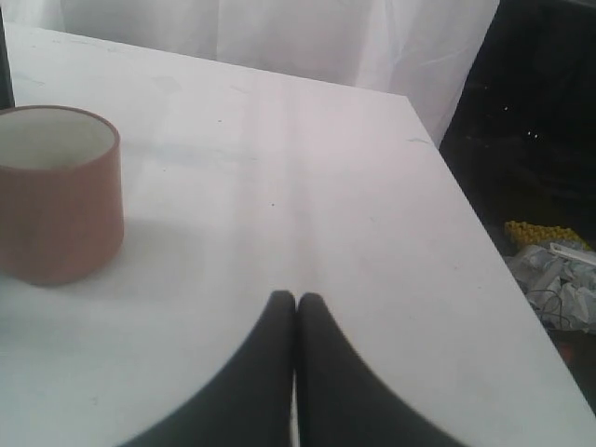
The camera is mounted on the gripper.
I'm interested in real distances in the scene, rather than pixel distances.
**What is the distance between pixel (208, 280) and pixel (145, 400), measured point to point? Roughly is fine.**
It's about 4 in.

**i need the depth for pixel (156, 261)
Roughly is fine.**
About 13 in.

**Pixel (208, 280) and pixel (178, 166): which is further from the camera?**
Pixel (178, 166), I'd say.

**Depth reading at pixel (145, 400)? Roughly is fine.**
It's 10 in away.

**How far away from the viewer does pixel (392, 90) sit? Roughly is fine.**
The camera is 30 in from pixel (392, 90).

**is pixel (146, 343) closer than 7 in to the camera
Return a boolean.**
false

